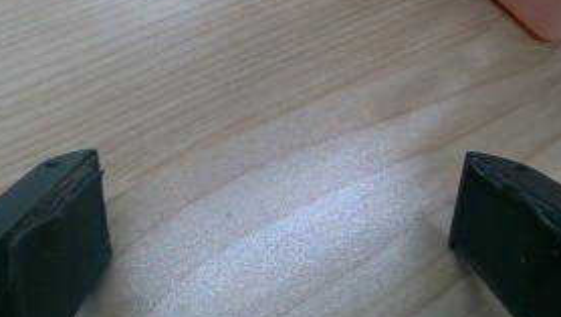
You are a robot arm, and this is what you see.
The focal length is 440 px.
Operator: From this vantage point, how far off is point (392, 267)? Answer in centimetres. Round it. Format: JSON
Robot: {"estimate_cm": 10}
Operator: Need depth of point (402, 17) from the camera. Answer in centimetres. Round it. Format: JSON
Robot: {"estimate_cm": 14}
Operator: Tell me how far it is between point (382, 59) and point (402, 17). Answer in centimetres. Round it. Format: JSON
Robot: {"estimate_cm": 2}
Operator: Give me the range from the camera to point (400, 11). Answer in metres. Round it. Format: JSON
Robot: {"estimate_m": 0.14}
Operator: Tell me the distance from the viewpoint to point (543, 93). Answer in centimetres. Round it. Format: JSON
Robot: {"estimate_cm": 13}
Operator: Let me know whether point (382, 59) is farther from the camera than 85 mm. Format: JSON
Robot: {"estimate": true}
